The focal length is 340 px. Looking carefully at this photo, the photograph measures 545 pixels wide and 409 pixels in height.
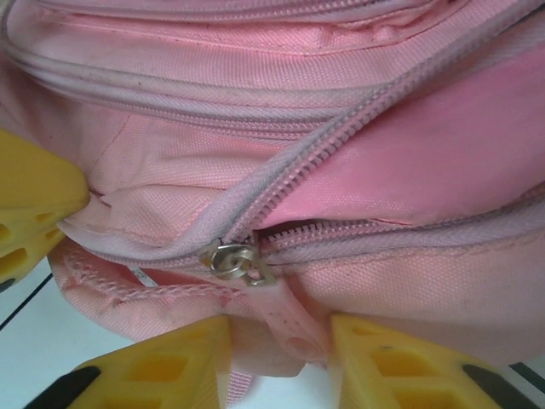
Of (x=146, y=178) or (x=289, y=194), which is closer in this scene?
(x=289, y=194)

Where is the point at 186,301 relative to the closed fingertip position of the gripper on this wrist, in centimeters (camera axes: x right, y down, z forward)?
(-2.7, -0.8, 0.2)

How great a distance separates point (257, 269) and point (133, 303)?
4.8 centimetres

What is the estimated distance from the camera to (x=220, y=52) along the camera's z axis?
0.287 feet

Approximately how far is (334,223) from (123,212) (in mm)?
60

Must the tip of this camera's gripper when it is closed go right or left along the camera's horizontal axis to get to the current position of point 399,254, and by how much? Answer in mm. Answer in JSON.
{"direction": "right", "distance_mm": 27}

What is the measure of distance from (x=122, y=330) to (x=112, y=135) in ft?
0.206

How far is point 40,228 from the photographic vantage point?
0.101 metres

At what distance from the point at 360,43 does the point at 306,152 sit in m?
0.030

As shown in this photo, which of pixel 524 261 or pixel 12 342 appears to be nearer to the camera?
pixel 524 261

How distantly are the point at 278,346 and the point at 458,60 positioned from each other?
0.084 meters

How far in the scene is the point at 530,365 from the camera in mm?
115

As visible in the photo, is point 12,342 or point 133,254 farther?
point 12,342

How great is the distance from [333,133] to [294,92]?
0.016 m

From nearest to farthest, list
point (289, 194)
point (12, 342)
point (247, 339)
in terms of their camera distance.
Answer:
1. point (289, 194)
2. point (247, 339)
3. point (12, 342)

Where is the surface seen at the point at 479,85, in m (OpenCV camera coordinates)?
(0.044, -0.026, 0.072)

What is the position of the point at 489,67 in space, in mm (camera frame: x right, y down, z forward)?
(47, -30, 72)

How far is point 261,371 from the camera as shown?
102 millimetres

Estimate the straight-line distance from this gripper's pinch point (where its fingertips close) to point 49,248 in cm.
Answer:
8.2

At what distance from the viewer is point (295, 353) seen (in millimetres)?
88

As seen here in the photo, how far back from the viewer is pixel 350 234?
0.253 feet

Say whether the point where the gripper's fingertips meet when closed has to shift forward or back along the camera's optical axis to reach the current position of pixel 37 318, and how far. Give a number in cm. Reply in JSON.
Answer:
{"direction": "forward", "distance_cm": 10.9}

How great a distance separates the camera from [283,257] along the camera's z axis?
0.260 ft

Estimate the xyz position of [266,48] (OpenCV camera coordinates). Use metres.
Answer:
(-0.001, -0.040, 0.084)

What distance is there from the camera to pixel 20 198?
0.088 metres

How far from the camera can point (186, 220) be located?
87mm

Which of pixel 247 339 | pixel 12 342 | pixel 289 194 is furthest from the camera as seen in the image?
pixel 12 342
